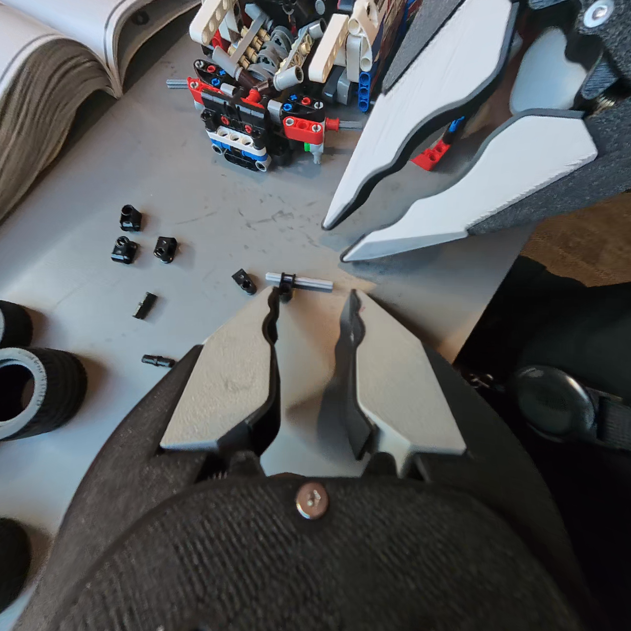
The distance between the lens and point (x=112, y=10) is 0.17 meters.
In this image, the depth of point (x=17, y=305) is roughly 0.15 meters.
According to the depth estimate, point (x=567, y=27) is 0.09 meters from the camera.
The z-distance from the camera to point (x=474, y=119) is 0.18 meters.
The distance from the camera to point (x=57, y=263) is 0.16 meters.
